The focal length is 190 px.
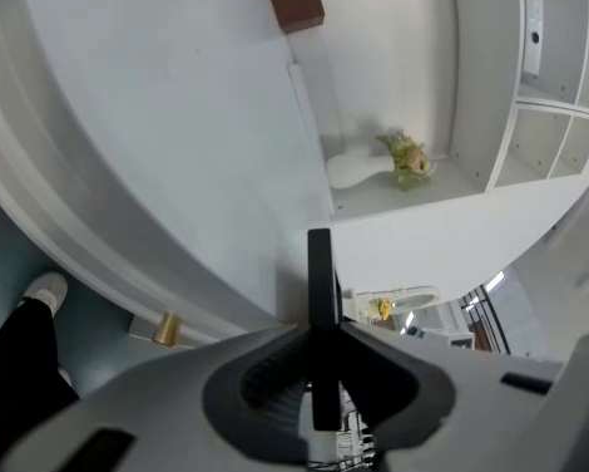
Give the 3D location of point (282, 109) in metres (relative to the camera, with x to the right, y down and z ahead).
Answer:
(-0.021, -0.169, 0.227)

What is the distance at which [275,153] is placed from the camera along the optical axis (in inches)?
6.91

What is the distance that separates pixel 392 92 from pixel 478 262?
59.85 inches

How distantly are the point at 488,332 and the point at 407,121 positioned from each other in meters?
4.87

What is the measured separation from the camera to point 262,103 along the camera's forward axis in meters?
0.17

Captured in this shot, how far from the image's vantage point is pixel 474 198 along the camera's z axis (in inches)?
16.61

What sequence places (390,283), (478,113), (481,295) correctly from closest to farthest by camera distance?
1. (478,113)
2. (390,283)
3. (481,295)

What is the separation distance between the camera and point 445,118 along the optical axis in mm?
460

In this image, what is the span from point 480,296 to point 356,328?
5.36 meters

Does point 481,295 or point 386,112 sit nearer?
point 386,112

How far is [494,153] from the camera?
31.7cm

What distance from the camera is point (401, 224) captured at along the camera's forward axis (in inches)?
22.70

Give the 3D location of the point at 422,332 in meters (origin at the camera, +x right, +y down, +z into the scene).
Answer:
(0.181, 0.144, 0.219)

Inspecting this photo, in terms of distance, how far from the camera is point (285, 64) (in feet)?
0.96

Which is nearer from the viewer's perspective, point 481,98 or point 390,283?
point 481,98

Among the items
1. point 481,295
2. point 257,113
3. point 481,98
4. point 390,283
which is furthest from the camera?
point 481,295

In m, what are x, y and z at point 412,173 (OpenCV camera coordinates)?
(0.353, -0.189, 0.480)

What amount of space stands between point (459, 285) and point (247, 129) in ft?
7.31

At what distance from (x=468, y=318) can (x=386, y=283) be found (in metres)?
3.71

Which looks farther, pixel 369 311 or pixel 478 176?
pixel 369 311

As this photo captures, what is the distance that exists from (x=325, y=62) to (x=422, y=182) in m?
0.48

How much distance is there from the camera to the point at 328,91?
465mm

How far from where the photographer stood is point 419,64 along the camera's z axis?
1.179 feet
